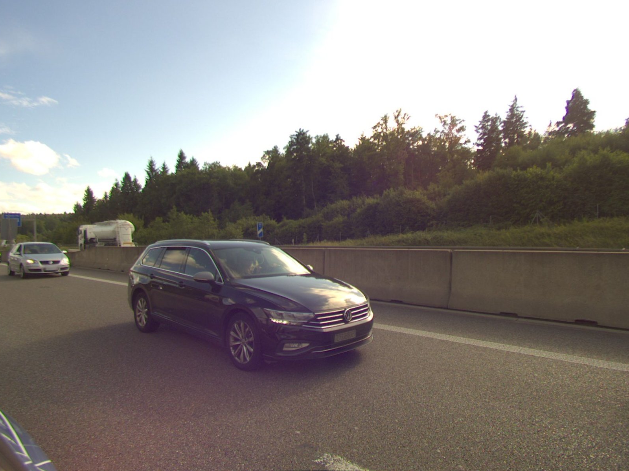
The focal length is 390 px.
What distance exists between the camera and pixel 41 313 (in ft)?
27.5

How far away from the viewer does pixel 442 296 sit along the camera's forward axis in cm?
800

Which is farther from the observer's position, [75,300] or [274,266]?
[75,300]

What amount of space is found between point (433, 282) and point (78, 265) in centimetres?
2207

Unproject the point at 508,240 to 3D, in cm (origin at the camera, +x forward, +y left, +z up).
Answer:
(2692, -1348, -36)

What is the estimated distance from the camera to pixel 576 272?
649cm

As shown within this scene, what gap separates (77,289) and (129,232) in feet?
116

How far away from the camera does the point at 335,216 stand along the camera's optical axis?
52859 millimetres

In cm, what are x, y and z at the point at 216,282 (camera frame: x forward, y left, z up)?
(482, 120, -55)

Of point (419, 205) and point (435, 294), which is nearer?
point (435, 294)

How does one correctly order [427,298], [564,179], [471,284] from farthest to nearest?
[564,179] → [427,298] → [471,284]

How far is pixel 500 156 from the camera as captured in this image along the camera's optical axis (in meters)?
54.0

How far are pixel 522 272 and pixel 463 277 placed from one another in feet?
3.56

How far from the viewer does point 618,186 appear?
29.8 metres

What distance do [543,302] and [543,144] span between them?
6309 centimetres

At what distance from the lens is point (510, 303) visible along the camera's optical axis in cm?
714

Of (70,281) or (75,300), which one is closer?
(75,300)

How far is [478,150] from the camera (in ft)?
200

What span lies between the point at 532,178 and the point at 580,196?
374 cm

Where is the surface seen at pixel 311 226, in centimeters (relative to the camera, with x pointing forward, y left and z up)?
(5172, 34, 116)

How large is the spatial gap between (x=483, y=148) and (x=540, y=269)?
57.4m

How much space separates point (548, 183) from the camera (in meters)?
32.0

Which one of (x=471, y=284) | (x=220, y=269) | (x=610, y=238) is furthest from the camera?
(x=610, y=238)
